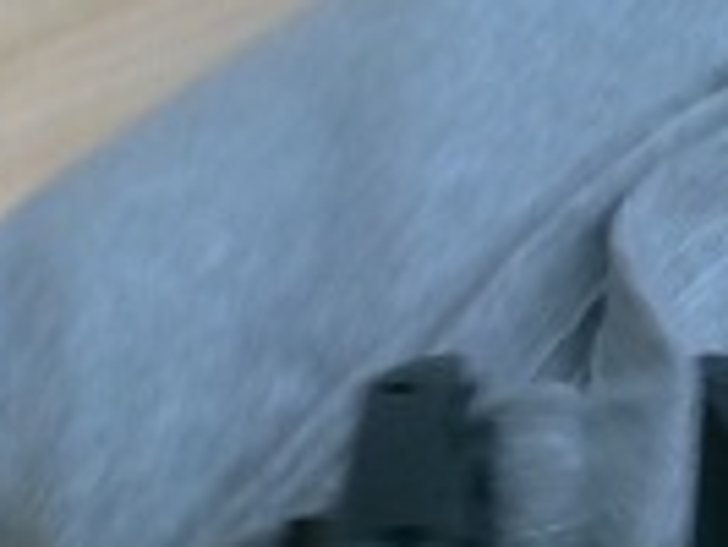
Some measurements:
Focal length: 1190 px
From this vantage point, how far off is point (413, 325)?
17.4 cm.
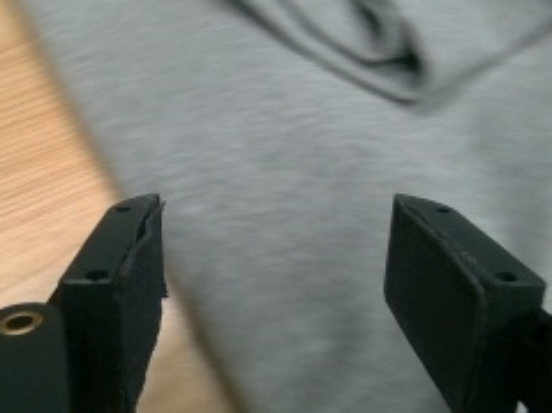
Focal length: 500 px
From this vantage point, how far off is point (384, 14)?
17.2 cm.
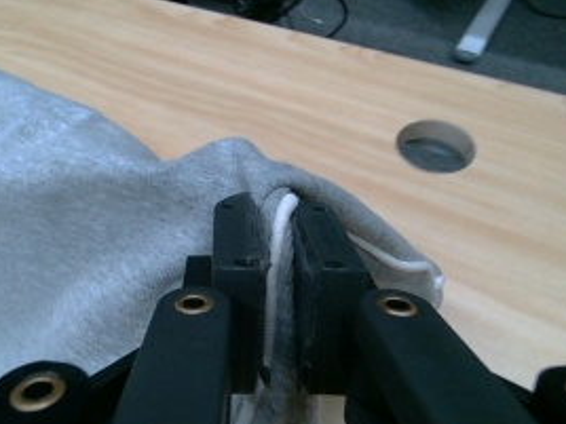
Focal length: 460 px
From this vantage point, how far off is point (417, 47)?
147.6 cm.
